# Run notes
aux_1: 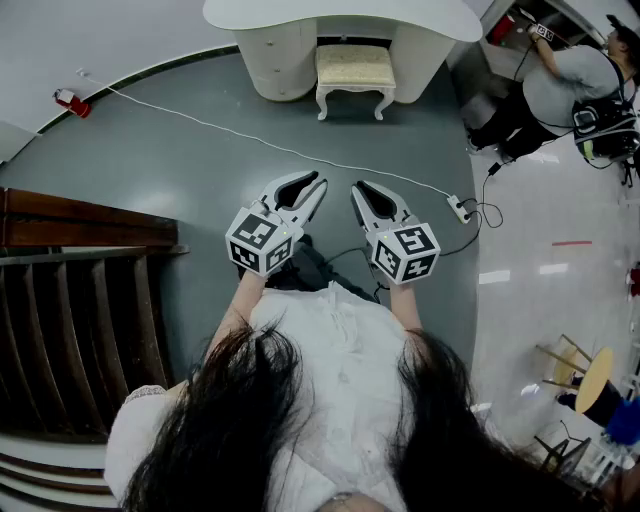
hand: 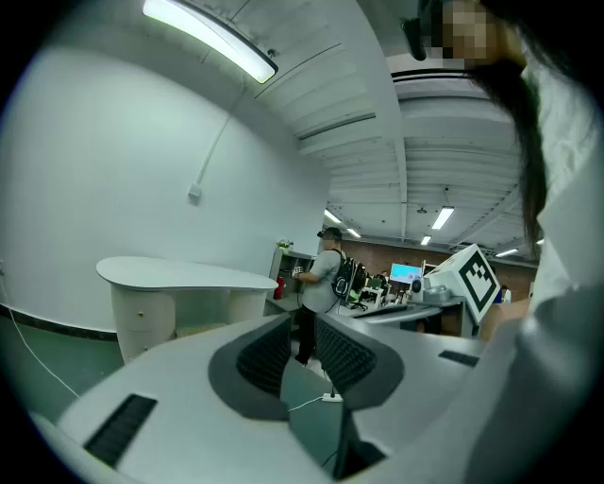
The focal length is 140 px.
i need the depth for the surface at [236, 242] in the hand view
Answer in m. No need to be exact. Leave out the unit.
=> 1.3
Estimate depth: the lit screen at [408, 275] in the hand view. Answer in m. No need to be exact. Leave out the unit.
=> 4.3
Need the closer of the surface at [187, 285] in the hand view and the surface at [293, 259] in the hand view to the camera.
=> surface at [187, 285] in the hand view
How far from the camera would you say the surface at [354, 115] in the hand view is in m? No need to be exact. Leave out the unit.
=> 1.2
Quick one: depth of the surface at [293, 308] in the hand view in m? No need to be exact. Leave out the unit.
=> 1.4
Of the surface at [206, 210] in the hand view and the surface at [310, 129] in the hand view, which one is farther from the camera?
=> surface at [310, 129] in the hand view
